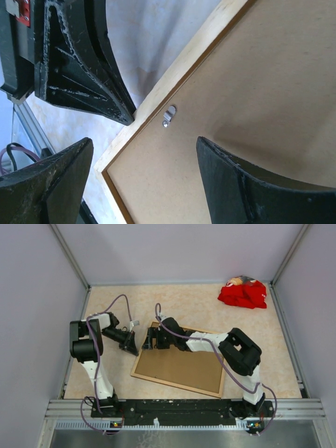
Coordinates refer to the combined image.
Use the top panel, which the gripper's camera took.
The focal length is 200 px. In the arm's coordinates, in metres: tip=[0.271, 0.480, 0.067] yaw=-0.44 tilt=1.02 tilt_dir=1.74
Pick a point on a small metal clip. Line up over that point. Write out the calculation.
Small metal clip: at (169, 115)
Where the gripper would land: (174, 133)
Gap right in the image: about -0.005 m
Gap up in the image: about 0.015 m
Image right, in the arm's axes = (cos(yaw), sin(yaw)) = (cos(-0.44), sin(-0.44)) = (0.905, -0.426)
Image up, in the arm's axes = (-sin(yaw), cos(yaw)) = (0.426, 0.905)
Move = gap right * image right + gap up * image up = -0.005 * (0.905, -0.426) + 0.015 * (0.426, 0.905) = (0.002, 0.016) m
Target = tip + move = (0.271, 0.480) + (0.002, 0.016) = (0.273, 0.496) m
Distance to move = sqrt(0.002^2 + 0.016^2) = 0.016 m
Lined up before moving (within 0.02 m)? 0.016 < 0.02, so yes
